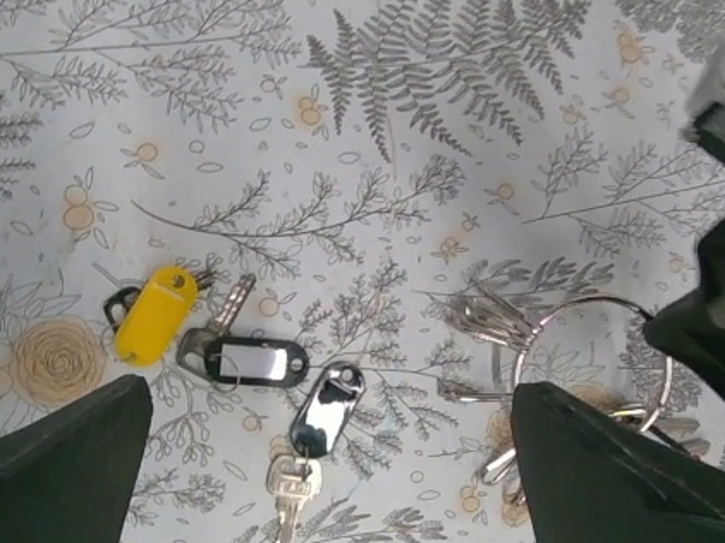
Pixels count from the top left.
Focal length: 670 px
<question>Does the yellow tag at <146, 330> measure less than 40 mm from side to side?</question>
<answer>Yes</answer>
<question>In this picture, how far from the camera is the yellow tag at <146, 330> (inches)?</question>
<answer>12 in</answer>
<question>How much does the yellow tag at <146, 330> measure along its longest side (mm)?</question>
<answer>48 mm</answer>
